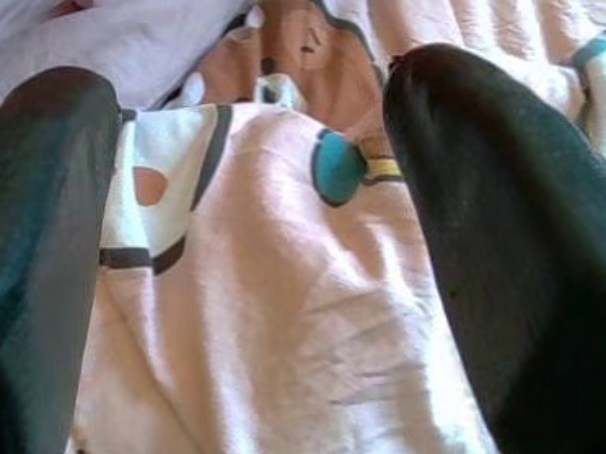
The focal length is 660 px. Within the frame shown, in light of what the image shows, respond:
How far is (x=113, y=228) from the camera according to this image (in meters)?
0.342

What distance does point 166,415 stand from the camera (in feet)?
1.032

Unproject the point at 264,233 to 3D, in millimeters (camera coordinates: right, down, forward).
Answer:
(-21, 3, 329)

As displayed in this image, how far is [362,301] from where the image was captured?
0.994 ft

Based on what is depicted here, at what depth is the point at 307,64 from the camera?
0.464 meters

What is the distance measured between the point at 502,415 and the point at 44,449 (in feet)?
0.172

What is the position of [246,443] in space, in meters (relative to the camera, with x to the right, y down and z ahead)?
(-0.026, 0.097, 0.298)

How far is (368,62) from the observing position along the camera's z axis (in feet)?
1.541

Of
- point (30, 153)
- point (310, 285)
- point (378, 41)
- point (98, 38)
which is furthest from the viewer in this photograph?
point (378, 41)

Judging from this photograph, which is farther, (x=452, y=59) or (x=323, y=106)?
(x=323, y=106)

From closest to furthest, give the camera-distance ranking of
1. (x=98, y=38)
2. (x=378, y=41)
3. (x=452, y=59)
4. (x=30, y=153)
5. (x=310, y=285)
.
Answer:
(x=30, y=153), (x=452, y=59), (x=310, y=285), (x=98, y=38), (x=378, y=41)

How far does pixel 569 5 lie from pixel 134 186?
384mm

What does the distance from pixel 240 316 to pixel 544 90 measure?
0.717 feet

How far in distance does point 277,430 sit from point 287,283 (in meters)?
0.066

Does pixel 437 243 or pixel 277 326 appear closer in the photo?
pixel 437 243

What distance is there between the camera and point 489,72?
0.083m

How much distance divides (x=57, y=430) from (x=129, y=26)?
1.239ft

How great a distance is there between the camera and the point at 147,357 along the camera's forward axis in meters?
0.321

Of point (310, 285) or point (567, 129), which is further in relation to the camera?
point (310, 285)

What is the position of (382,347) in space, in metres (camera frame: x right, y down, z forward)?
(0.034, 0.054, 0.301)

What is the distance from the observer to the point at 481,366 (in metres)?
0.080

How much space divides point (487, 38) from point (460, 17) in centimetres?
2.9

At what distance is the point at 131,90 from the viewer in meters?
0.400
